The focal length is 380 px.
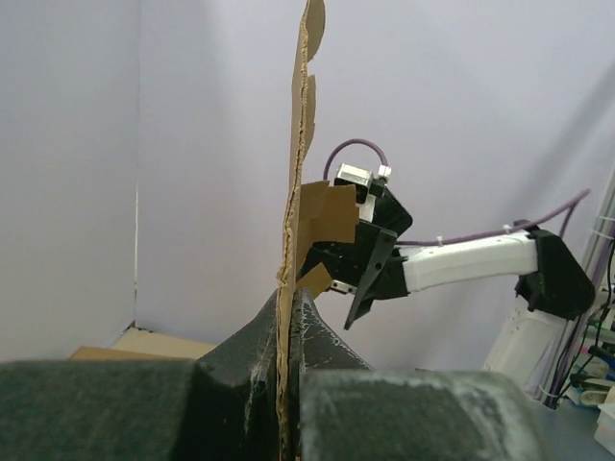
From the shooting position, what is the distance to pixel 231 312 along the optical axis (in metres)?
0.945

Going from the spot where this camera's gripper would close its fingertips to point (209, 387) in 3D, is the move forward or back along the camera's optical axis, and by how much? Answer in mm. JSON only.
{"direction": "back", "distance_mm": 110}

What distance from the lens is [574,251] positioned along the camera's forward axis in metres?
0.812

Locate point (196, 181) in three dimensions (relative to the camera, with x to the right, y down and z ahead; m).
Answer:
(-0.270, -0.123, 0.870)

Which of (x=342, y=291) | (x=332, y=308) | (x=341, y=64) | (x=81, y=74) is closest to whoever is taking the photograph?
(x=342, y=291)

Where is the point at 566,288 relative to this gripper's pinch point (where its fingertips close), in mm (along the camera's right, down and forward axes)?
(347, 48, 345)

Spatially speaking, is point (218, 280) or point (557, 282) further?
point (218, 280)

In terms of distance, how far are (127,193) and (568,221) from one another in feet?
3.216

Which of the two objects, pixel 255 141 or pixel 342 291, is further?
pixel 255 141

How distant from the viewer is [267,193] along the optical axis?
0.859 metres

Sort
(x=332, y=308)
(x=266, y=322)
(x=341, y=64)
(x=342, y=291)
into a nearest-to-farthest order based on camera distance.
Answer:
(x=266, y=322) → (x=342, y=291) → (x=341, y=64) → (x=332, y=308)

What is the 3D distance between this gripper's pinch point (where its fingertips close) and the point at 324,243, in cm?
30.9

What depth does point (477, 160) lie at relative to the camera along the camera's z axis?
31.02 inches

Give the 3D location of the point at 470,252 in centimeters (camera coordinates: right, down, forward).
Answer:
(21.6, 2.5, 51.0)

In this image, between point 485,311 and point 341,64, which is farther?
point 485,311

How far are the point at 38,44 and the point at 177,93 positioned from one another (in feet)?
0.964

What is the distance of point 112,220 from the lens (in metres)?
0.812

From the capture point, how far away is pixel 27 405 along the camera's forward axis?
0.030 m

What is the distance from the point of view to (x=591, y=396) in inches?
33.95

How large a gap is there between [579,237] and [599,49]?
0.376m

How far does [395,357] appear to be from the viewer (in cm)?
93.1

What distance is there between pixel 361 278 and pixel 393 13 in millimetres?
580

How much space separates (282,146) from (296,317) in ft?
2.472

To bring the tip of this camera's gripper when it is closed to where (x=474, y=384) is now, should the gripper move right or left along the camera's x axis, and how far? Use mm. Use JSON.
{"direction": "right", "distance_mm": 22}

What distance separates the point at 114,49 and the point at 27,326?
1.746 ft

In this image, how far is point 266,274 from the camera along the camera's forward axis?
90.6cm

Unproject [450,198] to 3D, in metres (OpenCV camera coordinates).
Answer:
(0.300, -0.077, 0.814)
